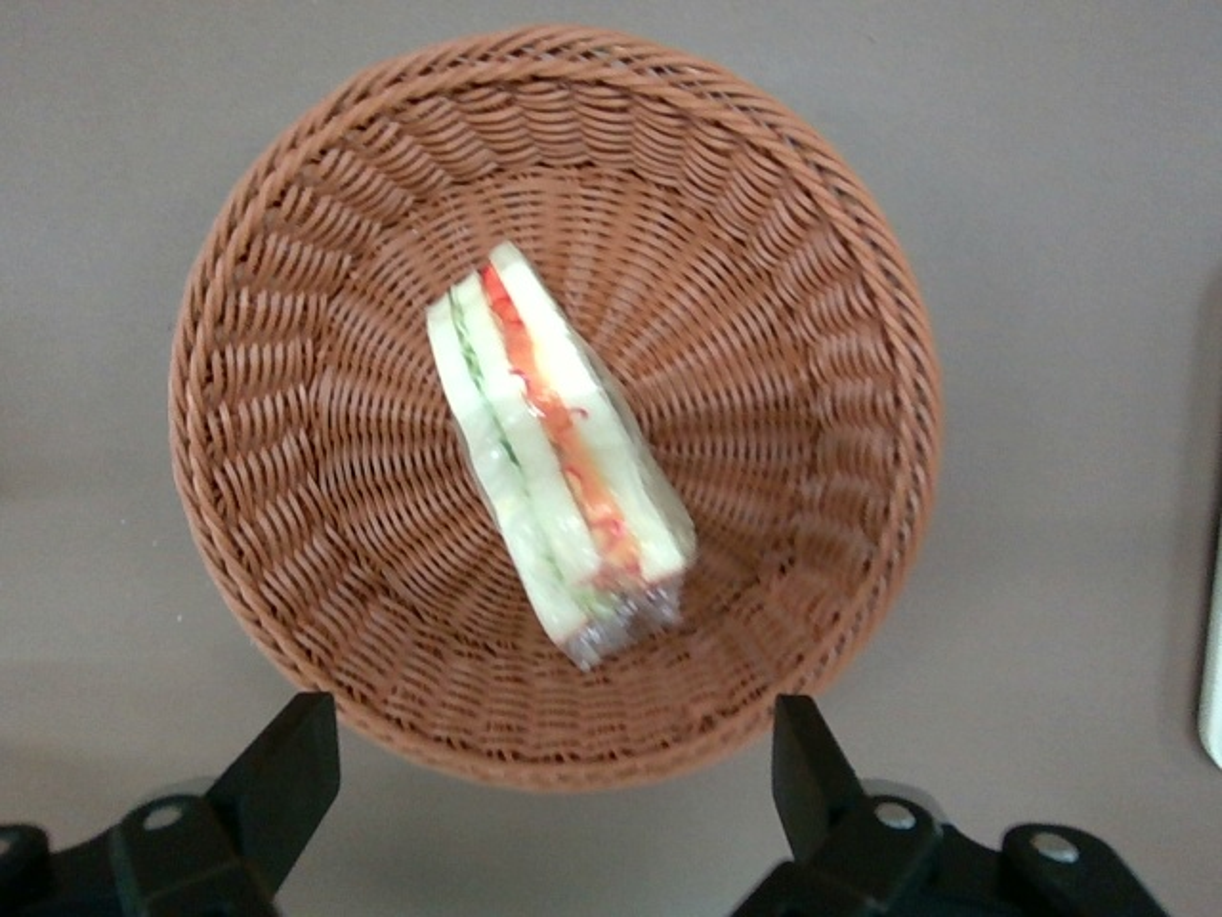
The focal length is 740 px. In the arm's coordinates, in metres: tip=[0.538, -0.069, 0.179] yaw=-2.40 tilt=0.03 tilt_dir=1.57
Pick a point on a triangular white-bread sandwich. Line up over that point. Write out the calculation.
Triangular white-bread sandwich: at (558, 447)
Going straight down, the gripper lands at: (577, 611)
Gap right in the picture ≈ -0.008 m
Gap up in the picture ≈ 0.044 m
Picture right, in the arm's axes = (cos(yaw), sin(yaw)) = (cos(-2.40), sin(-2.40)) = (-0.737, -0.675)
Picture up, in the arm's axes = (-sin(yaw), cos(yaw)) = (0.675, -0.737)
Move = gap right × picture right + gap up × picture up = -0.008 × (-0.737, -0.675) + 0.044 × (0.675, -0.737) = (0.036, -0.027) m
New position = tip + move = (0.538, -0.069) + (0.036, -0.027) = (0.574, -0.096) m
Distance to move = √(0.036² + (-0.027)²) = 0.045 m
Lined up to begin with (within 0.02 m)? 0.045 ≥ 0.02, so no
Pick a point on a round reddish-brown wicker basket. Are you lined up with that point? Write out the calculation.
Round reddish-brown wicker basket: at (327, 249)
Going straight down, the gripper lands at: (577, 611)
Gap right in the picture ≈ -0.105 m
Gap up in the picture ≈ 0.114 m
Picture right, in the arm's axes = (cos(yaw), sin(yaw)) = (cos(-2.40), sin(-2.40)) = (-0.737, -0.675)
Picture up, in the arm's axes = (-sin(yaw), cos(yaw)) = (0.675, -0.737)
Move = gap right × picture right + gap up × picture up = -0.105 × (-0.737, -0.675) + 0.114 × (0.675, -0.737) = (0.154, -0.013) m
New position = tip + move = (0.538, -0.069) + (0.154, -0.013) = (0.692, -0.082) m
Distance to move = √(0.154² + (-0.013)²) = 0.155 m
Lined up (within 0.02 m)? 0.155 ≥ 0.02, so no
